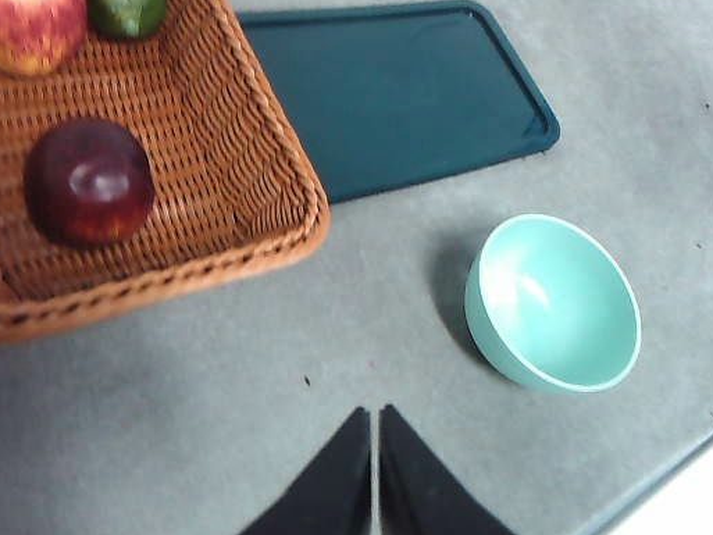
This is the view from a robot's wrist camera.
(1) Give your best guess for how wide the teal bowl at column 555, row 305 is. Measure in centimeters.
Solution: It measures about 12.1 centimeters.
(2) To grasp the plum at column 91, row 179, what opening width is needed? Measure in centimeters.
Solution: I'd estimate 6.1 centimeters.
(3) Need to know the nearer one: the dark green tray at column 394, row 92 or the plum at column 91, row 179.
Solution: Going with the plum.
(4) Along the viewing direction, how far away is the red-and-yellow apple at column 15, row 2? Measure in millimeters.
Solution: 326 millimeters from the camera.
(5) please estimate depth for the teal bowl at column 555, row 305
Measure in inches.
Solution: 18.1 inches or so.
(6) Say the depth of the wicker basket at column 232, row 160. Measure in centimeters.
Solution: Its depth is about 38.7 centimeters.
